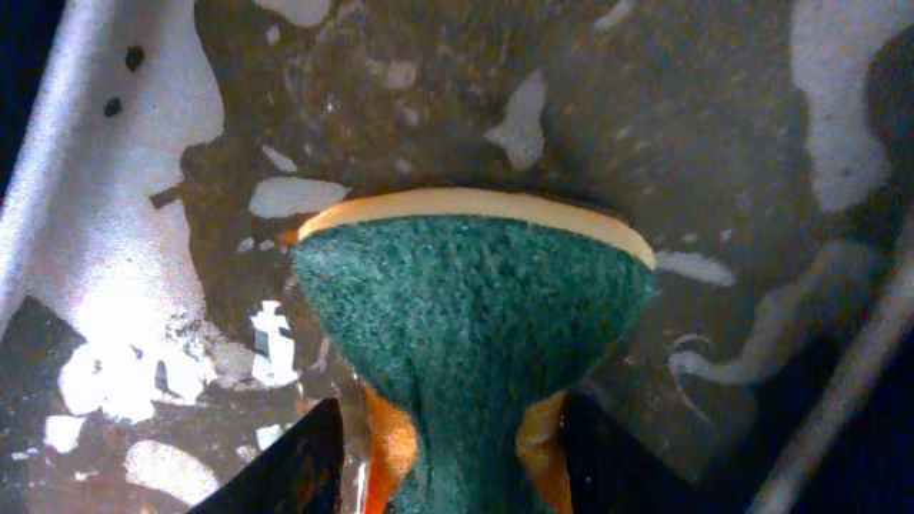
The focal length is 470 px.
Query: How far is the sponge at (x=477, y=287) displaced sideways from the gripper fingers?
Result: 0.4 centimetres right
Query: How far into the scene is the sponge at (x=477, y=287), counting from the camera?
A) 12.8 centimetres
B) 21.1 centimetres
C) 7.8 centimetres
Result: C) 7.8 centimetres
